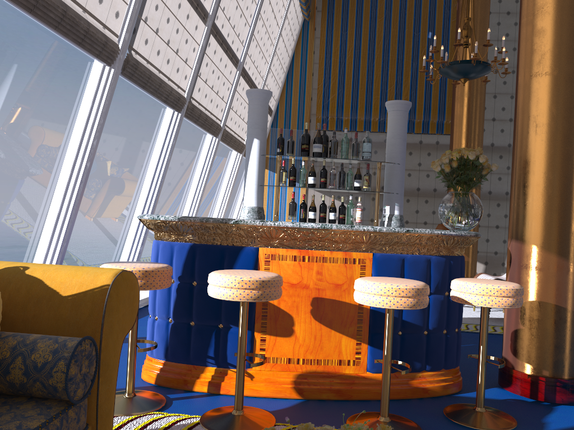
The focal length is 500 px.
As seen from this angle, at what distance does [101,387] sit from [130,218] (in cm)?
2509

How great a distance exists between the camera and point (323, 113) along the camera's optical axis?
31.2ft

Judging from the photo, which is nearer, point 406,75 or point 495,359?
point 495,359

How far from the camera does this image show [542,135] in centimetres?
321

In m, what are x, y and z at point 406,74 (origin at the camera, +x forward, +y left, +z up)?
(9.36, -2.04, 2.74)

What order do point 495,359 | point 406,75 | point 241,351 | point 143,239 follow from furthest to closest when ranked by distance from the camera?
point 406,75
point 143,239
point 495,359
point 241,351

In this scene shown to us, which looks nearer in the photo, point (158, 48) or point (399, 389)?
point (399, 389)

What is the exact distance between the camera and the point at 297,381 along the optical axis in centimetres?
300

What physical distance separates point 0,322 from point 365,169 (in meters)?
3.31

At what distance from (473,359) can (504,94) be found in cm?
669

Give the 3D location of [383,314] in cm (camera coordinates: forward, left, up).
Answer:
(306, -53, -58)

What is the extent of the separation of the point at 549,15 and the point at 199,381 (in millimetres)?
3206

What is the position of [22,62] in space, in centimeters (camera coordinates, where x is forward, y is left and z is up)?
(2190, 1214, 694)

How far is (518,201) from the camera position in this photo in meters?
3.33

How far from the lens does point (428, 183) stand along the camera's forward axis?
944cm

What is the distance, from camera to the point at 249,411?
267 cm

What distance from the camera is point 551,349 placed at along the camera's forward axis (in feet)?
10.3

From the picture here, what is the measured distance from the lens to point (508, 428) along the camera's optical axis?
269 cm

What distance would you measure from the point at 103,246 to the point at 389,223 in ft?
75.1

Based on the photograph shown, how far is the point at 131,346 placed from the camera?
2.75 meters

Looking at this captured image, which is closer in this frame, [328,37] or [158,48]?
[158,48]

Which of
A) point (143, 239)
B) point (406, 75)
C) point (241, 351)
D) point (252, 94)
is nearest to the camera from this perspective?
point (241, 351)

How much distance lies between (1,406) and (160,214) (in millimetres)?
26219
